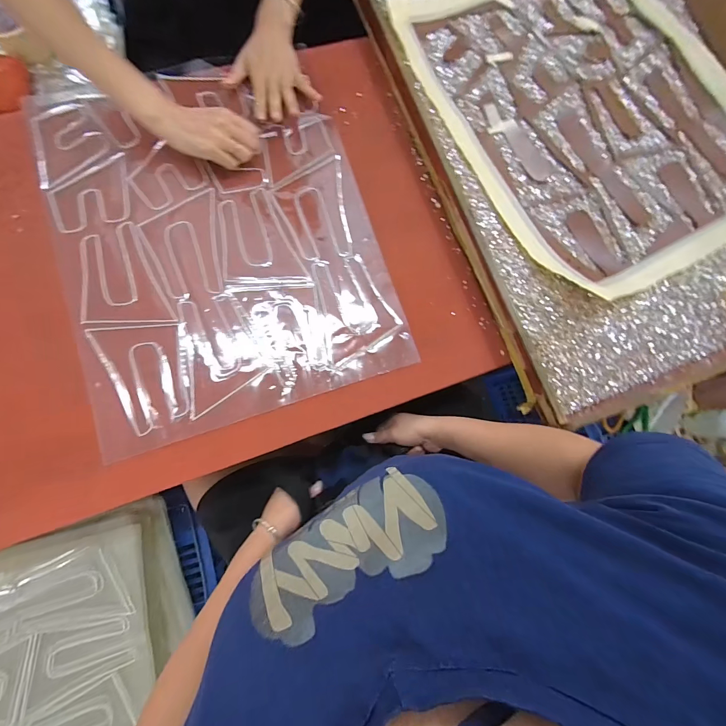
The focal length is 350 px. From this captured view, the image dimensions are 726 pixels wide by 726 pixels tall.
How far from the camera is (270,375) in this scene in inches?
19.19

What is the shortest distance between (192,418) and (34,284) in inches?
11.48

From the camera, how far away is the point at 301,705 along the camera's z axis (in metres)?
0.178

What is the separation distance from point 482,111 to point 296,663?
0.730 m

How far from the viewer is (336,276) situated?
0.512 metres

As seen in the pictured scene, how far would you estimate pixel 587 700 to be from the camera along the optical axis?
0.458 ft

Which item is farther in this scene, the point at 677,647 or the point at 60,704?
the point at 60,704

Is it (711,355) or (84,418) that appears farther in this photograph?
(711,355)

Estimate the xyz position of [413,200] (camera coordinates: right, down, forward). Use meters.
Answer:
(0.081, -0.261, 0.550)

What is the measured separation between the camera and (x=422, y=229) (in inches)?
21.37

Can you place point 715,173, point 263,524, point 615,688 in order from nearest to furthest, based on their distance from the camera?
point 615,688
point 263,524
point 715,173

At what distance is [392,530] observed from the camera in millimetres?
249

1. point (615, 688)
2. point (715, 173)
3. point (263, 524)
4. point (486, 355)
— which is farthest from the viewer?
point (715, 173)

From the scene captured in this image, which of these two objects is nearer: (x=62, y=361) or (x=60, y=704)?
(x=62, y=361)

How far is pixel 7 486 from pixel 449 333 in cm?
59.6

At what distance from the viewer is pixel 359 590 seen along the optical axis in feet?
0.730

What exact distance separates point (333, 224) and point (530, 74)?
0.447m

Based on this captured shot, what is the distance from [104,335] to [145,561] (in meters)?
0.407

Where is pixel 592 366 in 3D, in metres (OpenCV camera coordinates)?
(0.333, 0.005, 0.498)

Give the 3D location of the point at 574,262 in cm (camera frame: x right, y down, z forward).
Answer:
(32.5, -15.5, 52.9)

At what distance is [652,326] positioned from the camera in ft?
1.694

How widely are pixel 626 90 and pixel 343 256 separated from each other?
589 millimetres

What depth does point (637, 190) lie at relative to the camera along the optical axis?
56.6 cm
